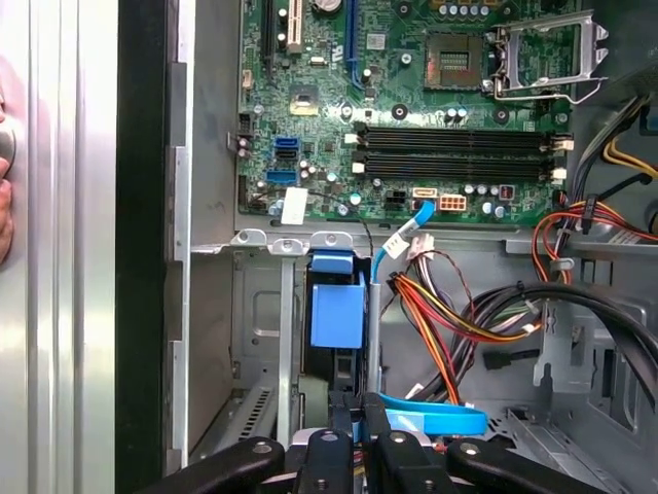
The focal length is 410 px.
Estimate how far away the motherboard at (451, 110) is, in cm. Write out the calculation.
True span: about 24.4 cm
Endpoints: (239, 107), (568, 113)
Span in the image = sqrt((568 - 239)^2 + (113 - 107)^2) = 329 px
Depth = focal length * true span / span in the image = 410 * 24.4 / 329 = 30.4 cm
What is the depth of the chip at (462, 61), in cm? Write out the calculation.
True span: about 4.1 cm
Endpoints: (426, 60), (483, 62)
Span in the image = sqrt((483 - 426)^2 + (62 - 60)^2) = 57 px
Depth = focal length * true span / span in the image = 410 * 4.1 / 57 = 29.5 cm
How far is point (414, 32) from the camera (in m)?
0.30
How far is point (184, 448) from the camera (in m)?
0.16
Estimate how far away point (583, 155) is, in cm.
29.7
